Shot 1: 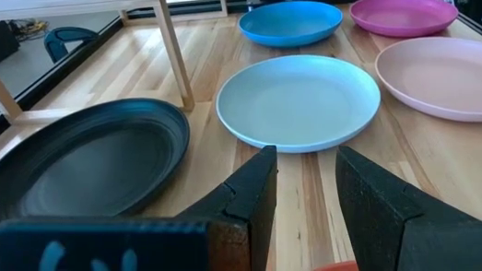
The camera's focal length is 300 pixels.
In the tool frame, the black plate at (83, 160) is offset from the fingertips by 23.2 cm to the left, 11.2 cm down and 19.0 cm forward.
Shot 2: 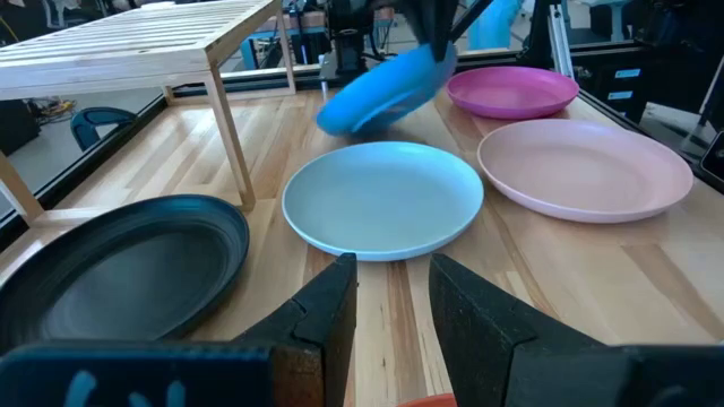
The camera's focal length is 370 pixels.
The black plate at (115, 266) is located 33.0 cm from the end effector's fingertips.
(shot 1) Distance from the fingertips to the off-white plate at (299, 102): 28.0 cm.
